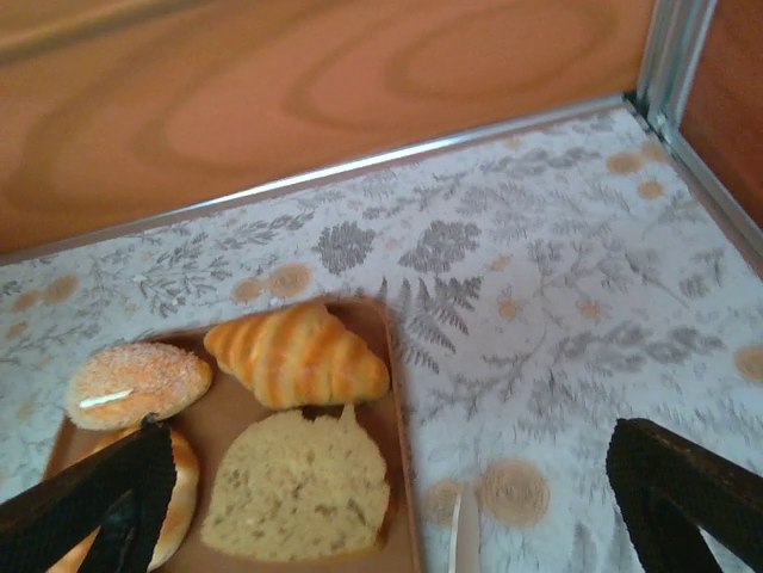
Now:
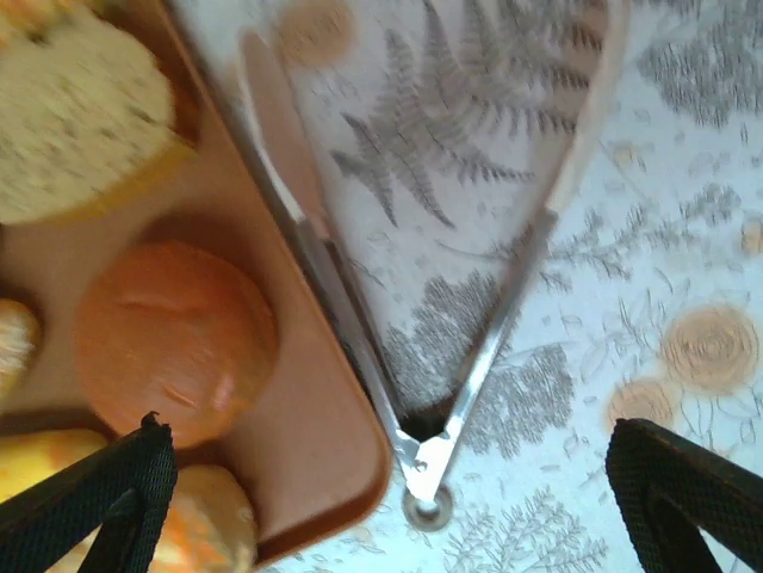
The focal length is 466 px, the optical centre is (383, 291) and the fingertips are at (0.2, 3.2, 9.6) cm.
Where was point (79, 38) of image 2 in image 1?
[337, 430]
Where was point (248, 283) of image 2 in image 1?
out of view
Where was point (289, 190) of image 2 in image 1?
out of view
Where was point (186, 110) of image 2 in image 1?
[389, 516]
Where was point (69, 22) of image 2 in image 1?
[336, 416]
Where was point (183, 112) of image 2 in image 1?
[387, 518]
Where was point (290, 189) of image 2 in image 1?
out of view
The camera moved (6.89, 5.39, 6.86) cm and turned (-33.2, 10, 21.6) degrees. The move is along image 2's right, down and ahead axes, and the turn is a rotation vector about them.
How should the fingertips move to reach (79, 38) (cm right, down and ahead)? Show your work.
In image 1: (337, 430)
Lens distortion: small
With the camera's turn undone = (337, 430) rotated by (33.2, -10, -21.6) degrees = (257, 182)
Parallax in x = 257 - 79 = 178 px
Pixels from centre = 257 - 383 = -126 px
Depth = (focal length · move right - pixels from centre · move ahead) / parallax = (466 · 6.89 - (-126) · 6.86) / 178 = (3210.74 - (-864.36)) / 178 = 4075.1 / 178 = 22.9 cm
Right of the camera ≈ -15.2 cm
Down from the camera ≈ -12.6 cm
Offset = (right, down, depth) - fingertips = (-15.2, -12.6, 22.9) - (0.2, 3.2, 9.6) = (-15.4, -15.8, 13.3) cm
Would the fingertips close on that exact spot? no
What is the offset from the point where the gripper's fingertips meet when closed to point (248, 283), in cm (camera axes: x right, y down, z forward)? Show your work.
In image 1: out of view, so can't triangulate
Estimated depth ≈ 22.0 cm
Right of the camera = (x - centre x) · depth / focal length = (248 - 383) · 22.0 / 466 = -6.4 cm
Down from the camera = (y - centre y) · depth / focal length = (283 - 291) · 22.0 / 466 = -0.4 cm
Offset = (right, down, depth) - fingertips = (-6.4, -0.4, 22.0) - (0.2, 3.2, 9.6) = (-6.6, -3.6, 12.4) cm
Would the fingertips close on that exact spot? no
